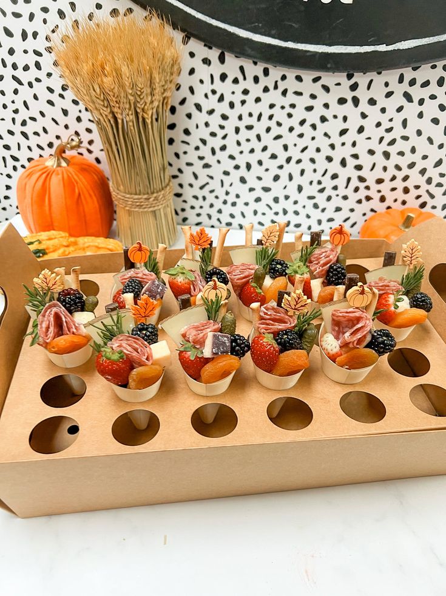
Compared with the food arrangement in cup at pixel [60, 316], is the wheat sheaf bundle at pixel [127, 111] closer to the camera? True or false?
False.

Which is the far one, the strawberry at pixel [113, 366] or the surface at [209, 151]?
The surface at [209, 151].

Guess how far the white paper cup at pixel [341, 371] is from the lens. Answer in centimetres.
65.2 centimetres.

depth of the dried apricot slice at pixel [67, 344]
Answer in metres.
0.647 metres.

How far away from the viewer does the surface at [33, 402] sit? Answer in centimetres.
63.2 centimetres.

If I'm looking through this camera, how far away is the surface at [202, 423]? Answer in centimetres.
68.3 centimetres.

